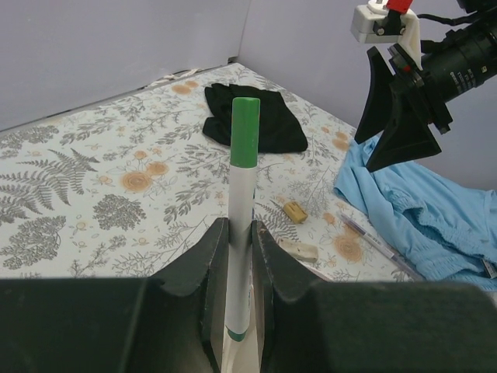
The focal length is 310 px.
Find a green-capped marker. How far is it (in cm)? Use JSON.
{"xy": [244, 120], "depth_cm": 13.2}
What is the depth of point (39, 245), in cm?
32.1
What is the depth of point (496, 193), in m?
0.596
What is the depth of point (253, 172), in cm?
14.1
